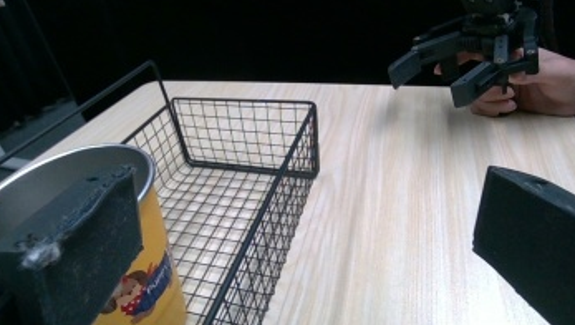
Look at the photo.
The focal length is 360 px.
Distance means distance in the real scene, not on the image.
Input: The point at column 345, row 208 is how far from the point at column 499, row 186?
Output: roughly 22.9 centimetres
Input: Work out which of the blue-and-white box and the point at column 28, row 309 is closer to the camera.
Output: I don't see any blue-and-white box in this image.
